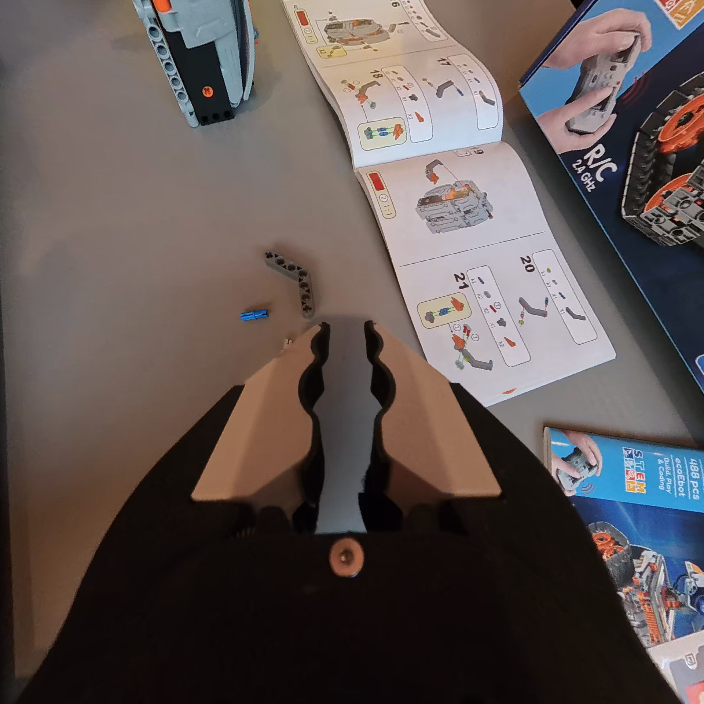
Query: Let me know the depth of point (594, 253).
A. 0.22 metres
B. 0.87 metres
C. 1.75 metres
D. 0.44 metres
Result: A.
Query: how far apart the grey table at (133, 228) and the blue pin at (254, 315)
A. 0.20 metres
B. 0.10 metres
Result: B.
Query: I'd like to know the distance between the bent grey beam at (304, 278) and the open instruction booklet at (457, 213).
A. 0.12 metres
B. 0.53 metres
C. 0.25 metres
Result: A.
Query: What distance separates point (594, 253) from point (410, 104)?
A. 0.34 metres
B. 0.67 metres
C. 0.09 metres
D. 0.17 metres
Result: D.
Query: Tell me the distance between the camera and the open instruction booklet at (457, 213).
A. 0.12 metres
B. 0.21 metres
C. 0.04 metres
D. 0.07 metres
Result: B.
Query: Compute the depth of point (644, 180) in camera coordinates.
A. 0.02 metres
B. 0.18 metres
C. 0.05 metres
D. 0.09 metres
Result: B.
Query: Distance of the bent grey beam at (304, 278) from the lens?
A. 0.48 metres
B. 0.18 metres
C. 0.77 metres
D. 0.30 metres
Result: B.
